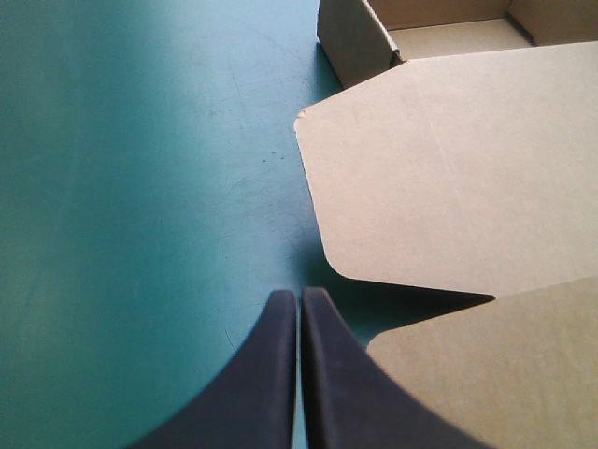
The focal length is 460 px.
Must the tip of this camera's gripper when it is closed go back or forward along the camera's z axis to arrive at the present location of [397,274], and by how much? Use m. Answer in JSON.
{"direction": "forward", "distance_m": 0.140}

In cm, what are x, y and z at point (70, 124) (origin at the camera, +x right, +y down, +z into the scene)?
(-20.9, -7.1, 43.3)

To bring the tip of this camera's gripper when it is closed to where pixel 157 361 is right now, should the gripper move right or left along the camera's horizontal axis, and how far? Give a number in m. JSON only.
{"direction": "left", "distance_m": 0.090}

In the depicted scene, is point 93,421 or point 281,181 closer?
point 93,421

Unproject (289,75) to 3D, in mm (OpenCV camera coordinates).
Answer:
(-7, -137, 501)

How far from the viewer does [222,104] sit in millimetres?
464

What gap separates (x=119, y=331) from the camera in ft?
1.016

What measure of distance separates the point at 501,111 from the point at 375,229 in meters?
0.125

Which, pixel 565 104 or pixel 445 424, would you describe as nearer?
pixel 445 424

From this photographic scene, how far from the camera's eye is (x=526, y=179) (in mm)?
284

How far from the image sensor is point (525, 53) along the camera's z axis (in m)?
0.346

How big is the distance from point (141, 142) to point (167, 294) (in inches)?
6.33

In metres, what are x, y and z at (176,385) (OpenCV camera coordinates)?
(-0.074, 0.115, 0.290)

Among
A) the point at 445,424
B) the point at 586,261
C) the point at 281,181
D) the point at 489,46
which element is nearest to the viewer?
the point at 445,424

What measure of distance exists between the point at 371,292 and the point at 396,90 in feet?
0.480

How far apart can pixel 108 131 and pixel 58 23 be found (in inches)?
7.96

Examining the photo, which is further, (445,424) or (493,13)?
(493,13)

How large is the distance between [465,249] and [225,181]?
211mm

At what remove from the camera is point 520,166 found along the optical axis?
0.950 ft

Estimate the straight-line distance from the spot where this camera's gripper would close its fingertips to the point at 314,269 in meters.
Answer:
0.228

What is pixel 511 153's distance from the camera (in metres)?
0.294

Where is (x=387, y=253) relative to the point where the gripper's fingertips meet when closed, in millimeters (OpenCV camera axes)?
(51, -1, 146)

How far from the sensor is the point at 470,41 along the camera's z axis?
1.822 feet

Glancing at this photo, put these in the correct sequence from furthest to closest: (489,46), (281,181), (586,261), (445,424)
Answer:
(489,46)
(281,181)
(586,261)
(445,424)

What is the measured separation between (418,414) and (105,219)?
0.344 m

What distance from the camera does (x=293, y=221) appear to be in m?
0.375

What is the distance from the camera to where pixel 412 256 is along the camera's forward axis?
0.867 ft
